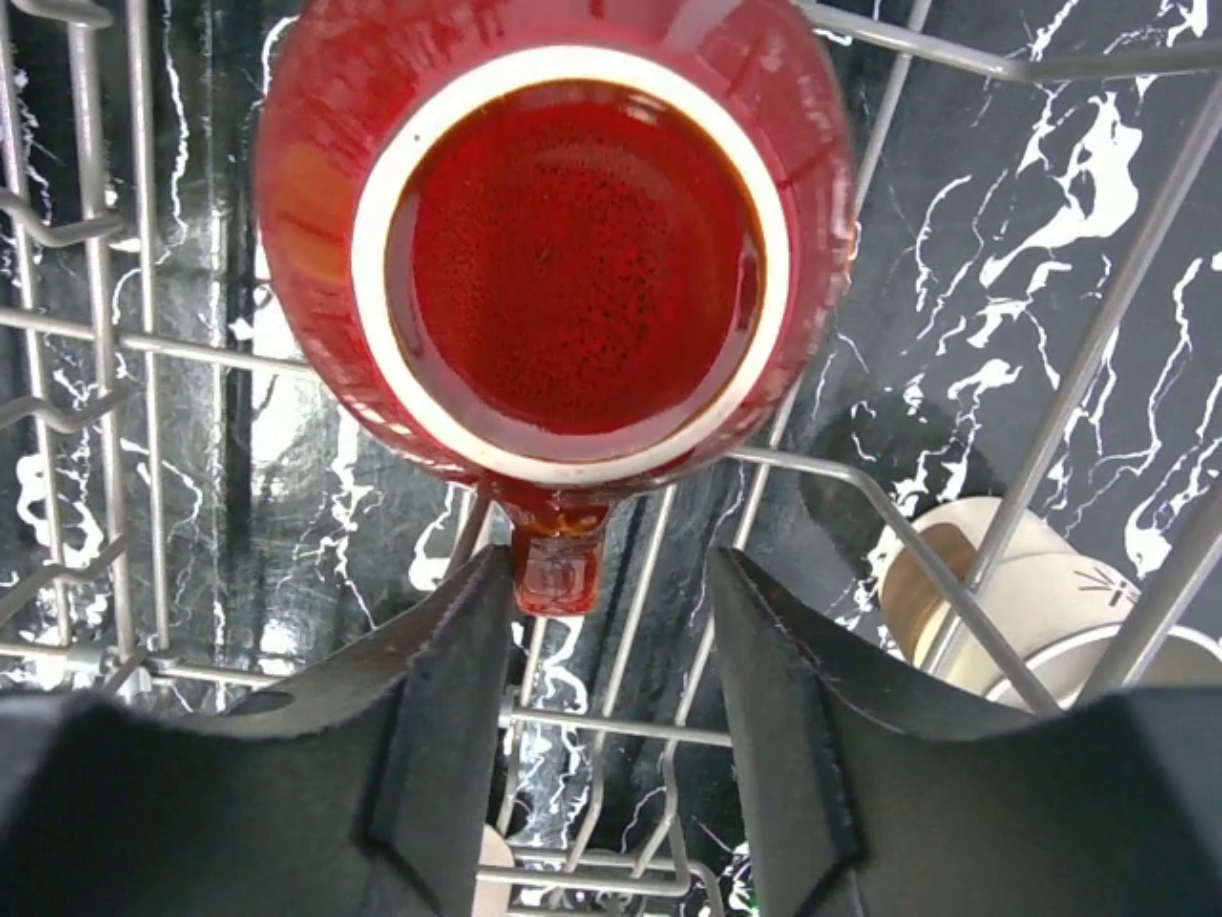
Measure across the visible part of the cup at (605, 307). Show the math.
Actual span: about 7.6 cm
Edges: (283, 307), (829, 307)
Span in pixels = 829 - 283 = 546 px
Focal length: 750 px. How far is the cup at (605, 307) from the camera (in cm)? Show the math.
Depth = focal length * actual span / span in pixels = 750 * 7.6 / 546 = 10.4 cm
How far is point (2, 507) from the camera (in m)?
0.25
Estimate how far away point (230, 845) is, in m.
0.05
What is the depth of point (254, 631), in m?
0.28
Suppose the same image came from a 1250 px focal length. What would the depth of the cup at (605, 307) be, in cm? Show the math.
Depth = focal length * actual span / span in pixels = 1250 * 7.6 / 546 = 17.4 cm
